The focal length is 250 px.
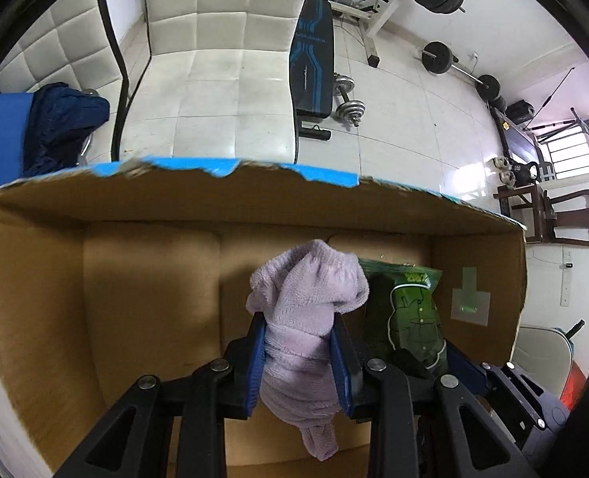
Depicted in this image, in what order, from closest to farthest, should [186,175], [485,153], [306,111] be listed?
[186,175]
[306,111]
[485,153]

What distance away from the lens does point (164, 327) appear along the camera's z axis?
0.532ft

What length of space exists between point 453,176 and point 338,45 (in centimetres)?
107.4

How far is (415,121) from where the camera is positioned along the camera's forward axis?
1.207m

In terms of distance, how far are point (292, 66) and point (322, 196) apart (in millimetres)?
1076

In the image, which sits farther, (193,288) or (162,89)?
(162,89)

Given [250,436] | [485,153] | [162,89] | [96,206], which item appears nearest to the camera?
[96,206]

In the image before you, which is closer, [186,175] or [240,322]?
[186,175]

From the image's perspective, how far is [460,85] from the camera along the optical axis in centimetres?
147.3

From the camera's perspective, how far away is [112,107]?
43.7 cm

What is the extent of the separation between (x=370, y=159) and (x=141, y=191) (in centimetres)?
113.7

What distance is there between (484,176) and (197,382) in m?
2.041

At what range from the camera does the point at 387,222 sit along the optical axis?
6.15 inches

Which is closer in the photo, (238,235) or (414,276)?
(414,276)

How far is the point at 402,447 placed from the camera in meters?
0.038

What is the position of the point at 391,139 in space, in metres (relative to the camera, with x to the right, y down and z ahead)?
(0.500, -0.526, 1.128)

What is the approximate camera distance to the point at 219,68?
508mm

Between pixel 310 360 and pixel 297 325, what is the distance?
0.019 metres

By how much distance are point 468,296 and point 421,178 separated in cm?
118.4

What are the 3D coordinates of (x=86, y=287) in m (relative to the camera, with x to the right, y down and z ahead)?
(-0.171, 0.037, 0.143)

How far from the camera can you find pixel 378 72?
1180mm

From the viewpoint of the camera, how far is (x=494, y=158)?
4.794 feet

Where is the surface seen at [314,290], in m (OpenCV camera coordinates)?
(0.009, 0.024, 0.110)
